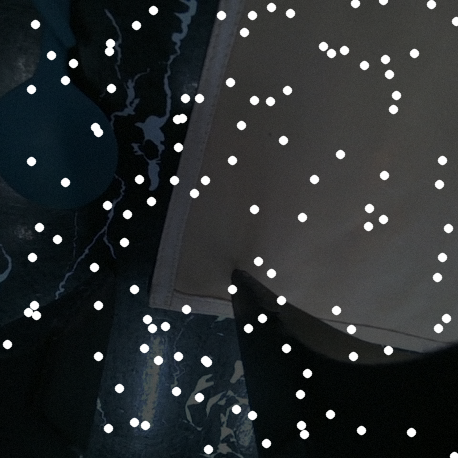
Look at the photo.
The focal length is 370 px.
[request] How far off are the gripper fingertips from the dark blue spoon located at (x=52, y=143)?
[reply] about 6.8 cm
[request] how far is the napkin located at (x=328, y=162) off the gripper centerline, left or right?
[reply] 5.9 cm right
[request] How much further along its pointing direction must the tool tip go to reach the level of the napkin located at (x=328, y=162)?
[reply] about 2.9 cm
